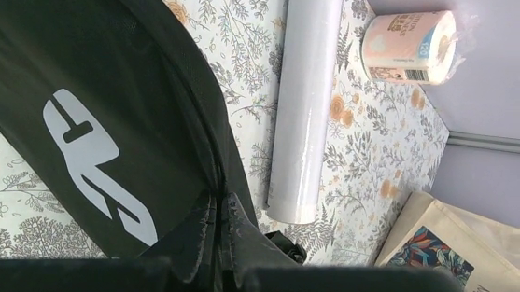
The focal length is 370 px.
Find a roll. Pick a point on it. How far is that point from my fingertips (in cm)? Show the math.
Where the fingertips would meet: at (217, 198), depth ≈ 14.9 cm
Roll: at (406, 47), depth ≈ 53.5 cm
Forward = object depth - fingertip depth = 53.5 - 14.9 = 38.6 cm
Right of the fingertips ≈ 27.5 cm
Down from the fingertips ≈ -17.3 cm
Distance = √(forward² + right² + down²) = √(38.6² + 27.5² + (-17.3)²) = 50.5 cm
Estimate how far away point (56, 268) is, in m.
0.034
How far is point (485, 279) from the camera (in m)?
0.713
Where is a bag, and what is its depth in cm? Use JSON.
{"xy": [438, 235], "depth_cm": 72.4}
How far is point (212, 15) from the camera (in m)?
0.391
